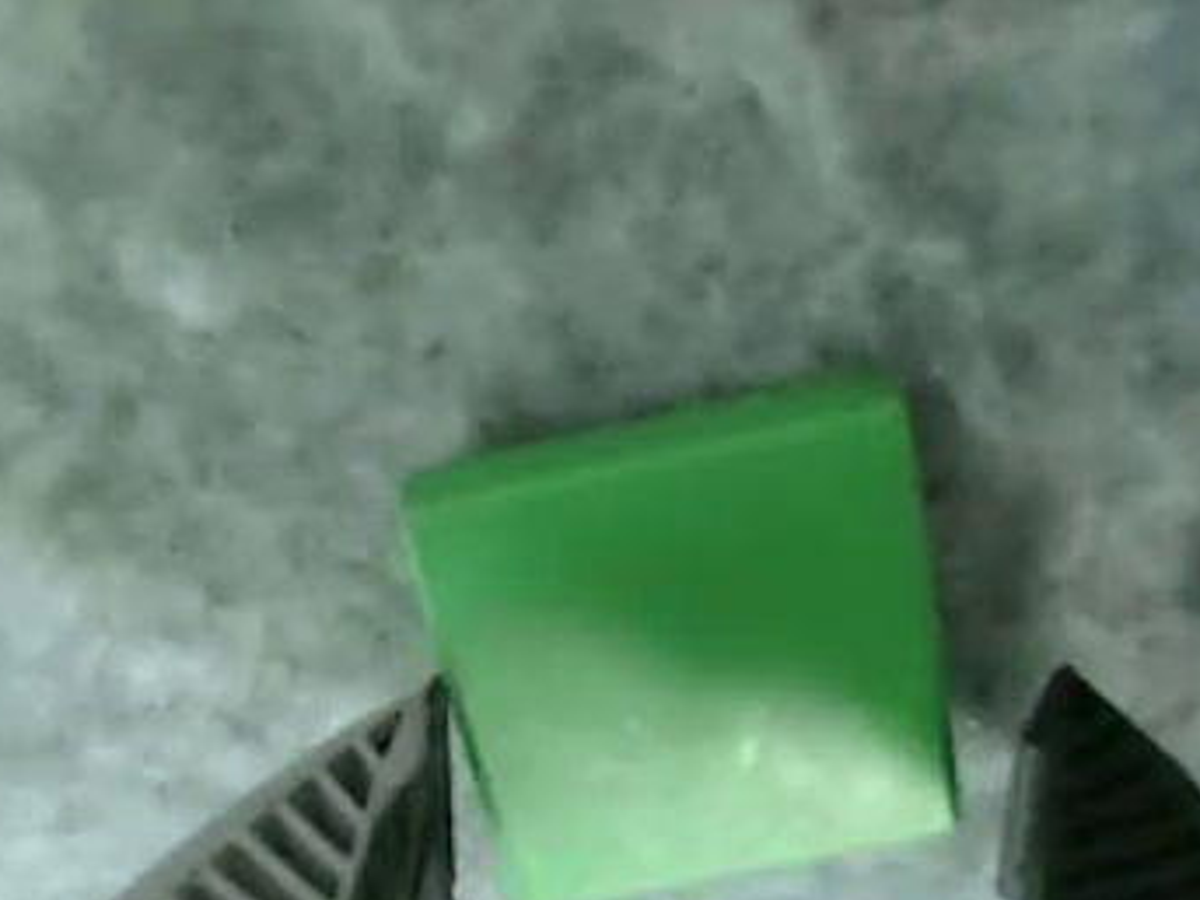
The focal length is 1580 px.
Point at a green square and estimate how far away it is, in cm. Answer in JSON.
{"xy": [683, 614], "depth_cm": 11.8}
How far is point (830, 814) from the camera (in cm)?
12.5
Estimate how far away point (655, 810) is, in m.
0.12
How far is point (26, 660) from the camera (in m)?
0.13
